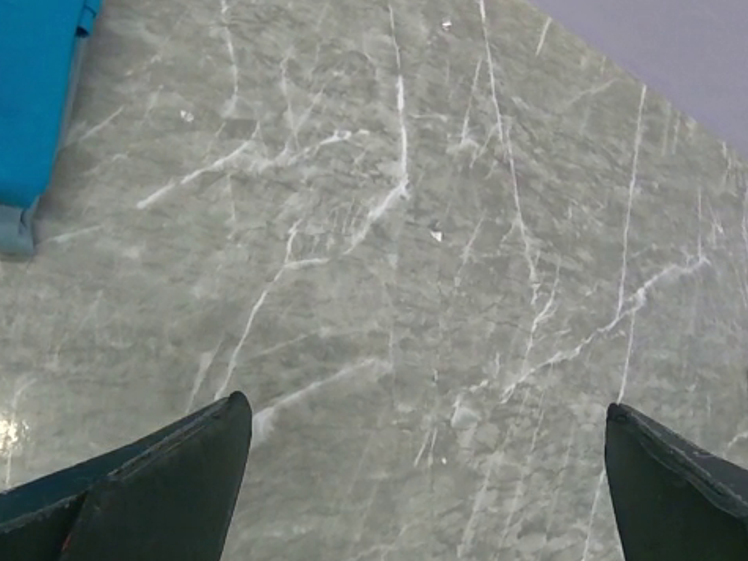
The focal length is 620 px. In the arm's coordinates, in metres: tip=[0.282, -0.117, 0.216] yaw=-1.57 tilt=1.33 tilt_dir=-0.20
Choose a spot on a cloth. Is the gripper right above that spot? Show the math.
Cloth: at (19, 13)
Going straight down, the gripper lands at: (184, 496)
Error right in the image ≈ -0.113 m
Error up in the image ≈ 0.175 m
Image right, in the arm's axes = (cos(yaw), sin(yaw)) = (cos(-1.57), sin(-1.57)) = (0.001, -1.000)
Image up, in the arm's axes = (-sin(yaw), cos(yaw)) = (1.000, 0.001)
Move = error right × image right + error up × image up = -0.113 × (0.001, -1.000) + 0.175 × (1.000, 0.001) = (0.175, 0.113) m
Goal = tip + move = (0.282, -0.117) + (0.175, 0.113) = (0.457, -0.004) m
Distance to move = √(0.175² + 0.113²) = 0.208 m
Lined up (within 0.02 m)? 0.208 ≥ 0.02, so no
